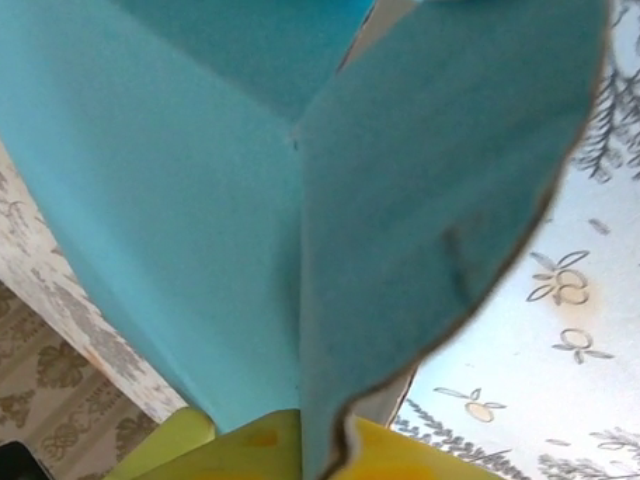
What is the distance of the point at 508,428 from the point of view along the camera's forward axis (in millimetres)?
152

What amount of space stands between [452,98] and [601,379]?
77 millimetres

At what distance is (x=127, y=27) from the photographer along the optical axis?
0.103 metres

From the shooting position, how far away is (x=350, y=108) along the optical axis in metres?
0.079

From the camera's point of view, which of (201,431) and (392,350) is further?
(201,431)

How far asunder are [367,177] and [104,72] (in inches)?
2.88

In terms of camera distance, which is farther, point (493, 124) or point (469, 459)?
point (469, 459)

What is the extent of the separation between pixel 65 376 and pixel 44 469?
0.475 metres

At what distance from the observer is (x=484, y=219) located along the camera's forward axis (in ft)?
0.236

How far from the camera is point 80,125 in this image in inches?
5.45

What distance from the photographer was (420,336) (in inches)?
2.85

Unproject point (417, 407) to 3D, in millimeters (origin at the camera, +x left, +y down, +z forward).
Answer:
(-31, 54, 178)

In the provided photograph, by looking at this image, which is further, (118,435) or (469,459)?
(118,435)

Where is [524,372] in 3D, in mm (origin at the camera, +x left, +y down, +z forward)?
(-48, 31, 130)

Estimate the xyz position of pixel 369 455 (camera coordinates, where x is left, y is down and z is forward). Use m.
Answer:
(-0.007, 0.029, 0.075)

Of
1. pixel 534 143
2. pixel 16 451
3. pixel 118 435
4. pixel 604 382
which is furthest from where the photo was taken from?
pixel 118 435

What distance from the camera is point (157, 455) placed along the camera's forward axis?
19.0 cm

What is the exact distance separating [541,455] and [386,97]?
120 mm

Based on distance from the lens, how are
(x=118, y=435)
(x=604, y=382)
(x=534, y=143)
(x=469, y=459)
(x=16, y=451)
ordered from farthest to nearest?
1. (x=118, y=435)
2. (x=16, y=451)
3. (x=469, y=459)
4. (x=604, y=382)
5. (x=534, y=143)

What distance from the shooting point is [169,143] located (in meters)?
0.118

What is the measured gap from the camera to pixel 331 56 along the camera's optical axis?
8.9 centimetres

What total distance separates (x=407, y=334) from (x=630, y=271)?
4.6 centimetres
